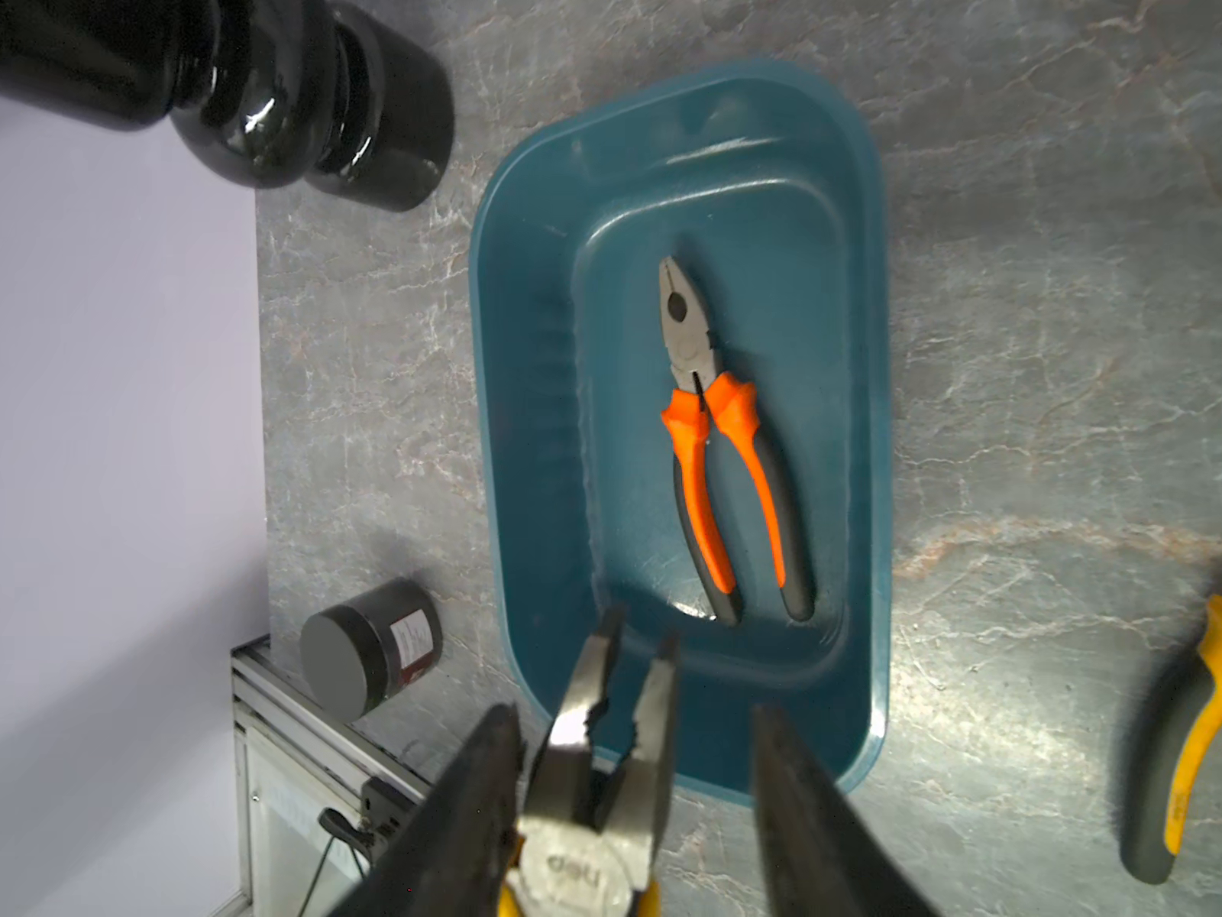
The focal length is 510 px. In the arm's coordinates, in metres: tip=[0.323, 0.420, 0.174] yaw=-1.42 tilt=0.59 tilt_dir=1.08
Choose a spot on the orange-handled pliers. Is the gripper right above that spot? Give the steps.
Orange-handled pliers: pixel (685, 350)
Going straight down, the gripper lands at: (656, 707)
Offset right in the image ≈ -0.049 m (measured in the arm's xy plane; from this camera angle, the point appears right of the landing spot)
Offset up in the image ≈ 0.073 m
Image right, in the arm's axes = (cos(yaw), sin(yaw)) = (cos(-1.42), sin(-1.42)) = (0.150, -0.989)
Image up, in the arm's axes = (-sin(yaw), cos(yaw)) = (0.989, 0.150)
Move = offset right * image right + offset up * image up = -0.049 * (0.150, -0.989) + 0.073 * (0.989, 0.150) = (0.065, 0.059) m
Goal = tip + move = (0.323, 0.420) + (0.065, 0.059) = (0.388, 0.479) m
Distance to move = sqrt(0.065^2 + 0.059^2) = 0.088 m
Lined up (within 0.02 m)? 0.088 >= 0.02, so no
